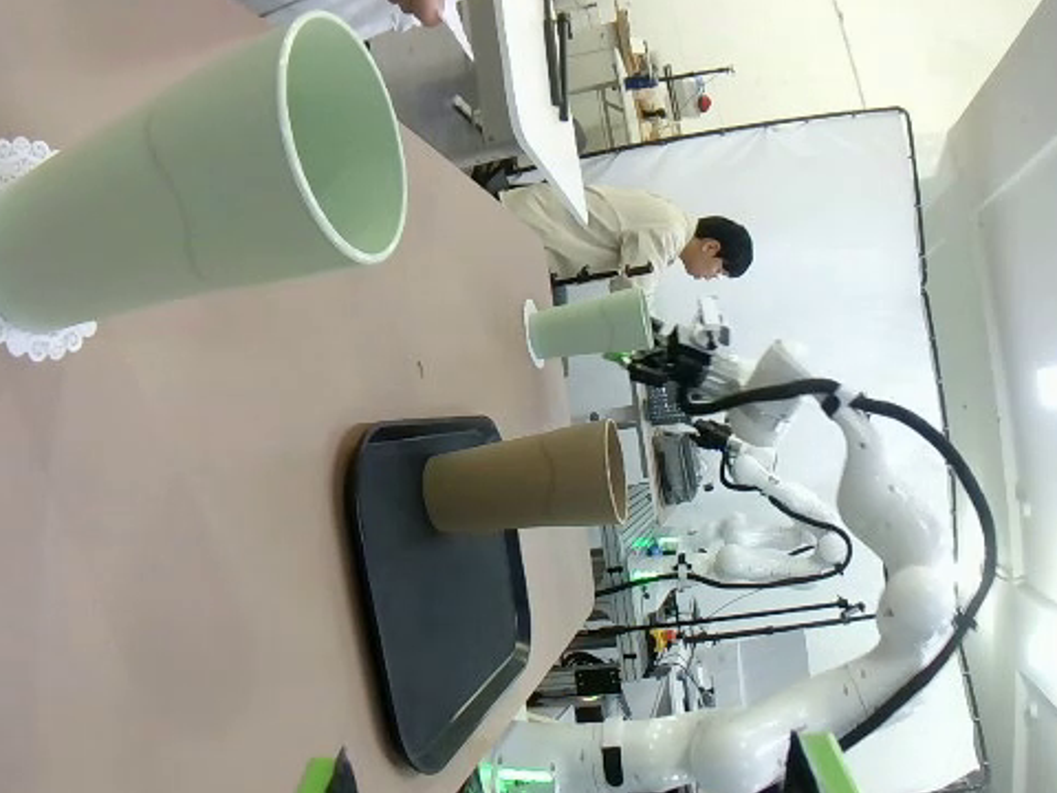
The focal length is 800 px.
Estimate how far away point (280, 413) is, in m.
0.46
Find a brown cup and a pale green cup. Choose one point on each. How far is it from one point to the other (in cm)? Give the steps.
Brown cup: at (560, 476), depth ≈ 60.2 cm
Pale green cup: at (256, 172), depth ≈ 19.8 cm
Offset in the image plane ≈ 10.7 cm
Depth offset = 60.2 - 19.8 = 40.4 cm
Total distance = sqrt(offset in the image plane^2 + depth offset^2) = sqrt(10.7^2 + 40.4^2) = 41.8 cm
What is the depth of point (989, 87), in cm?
322.4
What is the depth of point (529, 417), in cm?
104.7
